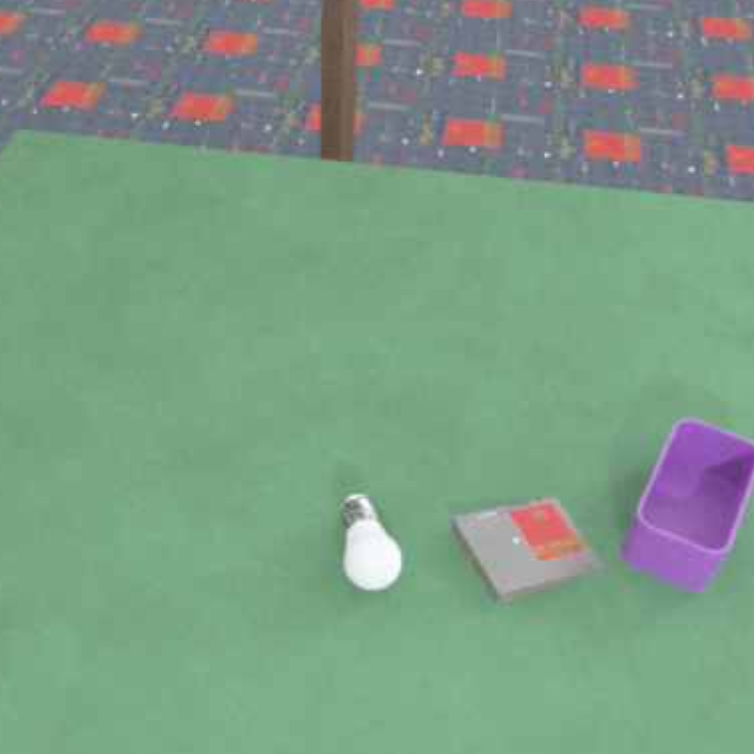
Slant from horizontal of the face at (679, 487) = 0°
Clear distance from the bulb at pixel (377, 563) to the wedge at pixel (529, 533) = 3.6cm
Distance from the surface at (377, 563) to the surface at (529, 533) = 8.8cm
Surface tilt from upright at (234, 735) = 90°
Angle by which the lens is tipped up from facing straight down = 45°
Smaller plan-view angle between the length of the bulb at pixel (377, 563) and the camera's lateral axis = 75°
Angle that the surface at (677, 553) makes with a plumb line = 1°
